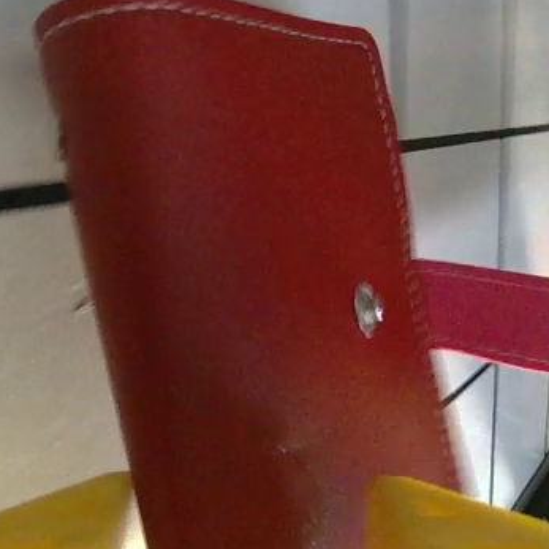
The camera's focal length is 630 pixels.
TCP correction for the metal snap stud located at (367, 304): 21 millimeters to the right, then 17 millimeters up
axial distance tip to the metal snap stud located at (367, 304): 32 millimeters
